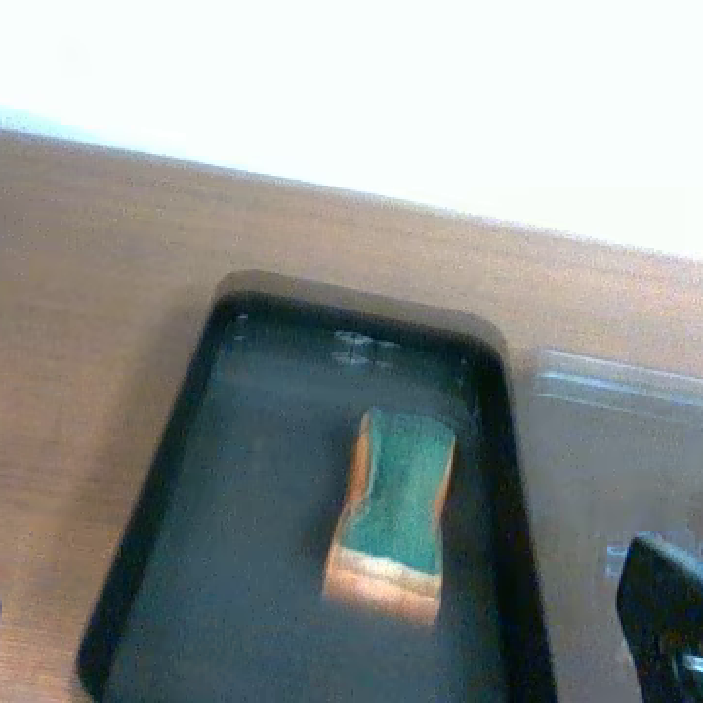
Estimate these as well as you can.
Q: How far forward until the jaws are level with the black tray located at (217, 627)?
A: 0.13 m.
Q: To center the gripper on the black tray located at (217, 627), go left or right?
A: Left.
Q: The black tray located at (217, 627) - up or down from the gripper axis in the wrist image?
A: Down.
